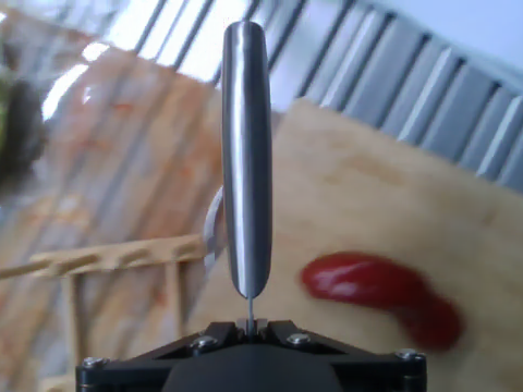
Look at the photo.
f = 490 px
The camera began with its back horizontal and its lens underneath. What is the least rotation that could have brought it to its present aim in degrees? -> approx. 6°
